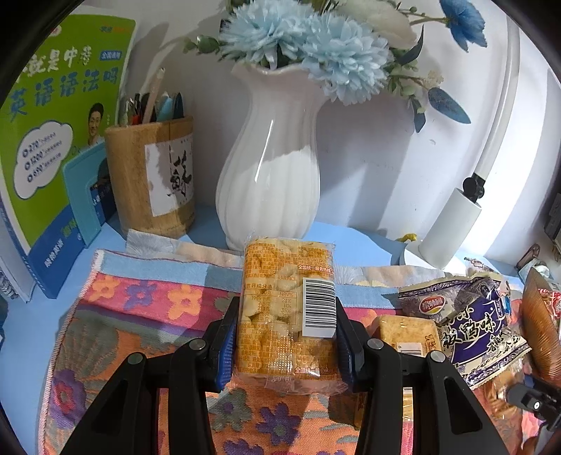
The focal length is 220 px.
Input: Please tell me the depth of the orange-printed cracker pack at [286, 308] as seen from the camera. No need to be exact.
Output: Maybe 10 centimeters.
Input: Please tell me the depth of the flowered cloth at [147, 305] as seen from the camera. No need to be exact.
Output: Maybe 13 centimeters.
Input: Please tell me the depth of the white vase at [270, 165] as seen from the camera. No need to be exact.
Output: Maybe 14 centimeters.
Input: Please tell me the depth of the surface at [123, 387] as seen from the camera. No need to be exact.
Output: Maybe 5 centimeters.
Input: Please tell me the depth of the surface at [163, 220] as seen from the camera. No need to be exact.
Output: Maybe 19 centimeters.
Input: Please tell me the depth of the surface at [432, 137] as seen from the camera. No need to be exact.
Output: Maybe 20 centimeters.
